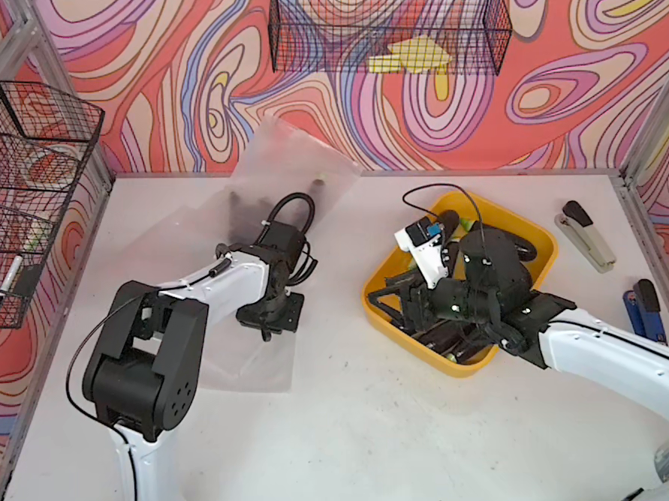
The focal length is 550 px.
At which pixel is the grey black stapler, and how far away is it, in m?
(572, 222), 1.097 m
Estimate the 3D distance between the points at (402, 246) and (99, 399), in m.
0.414
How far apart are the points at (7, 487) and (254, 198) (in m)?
0.650
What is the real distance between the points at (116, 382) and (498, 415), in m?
0.616
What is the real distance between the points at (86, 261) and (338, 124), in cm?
58.8
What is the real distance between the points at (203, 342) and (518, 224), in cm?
71.2
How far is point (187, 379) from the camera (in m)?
0.535
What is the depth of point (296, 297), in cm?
90.8
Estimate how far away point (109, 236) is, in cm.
111.9
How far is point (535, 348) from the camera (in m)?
0.624
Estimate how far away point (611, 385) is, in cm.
55.7
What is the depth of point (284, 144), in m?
1.183
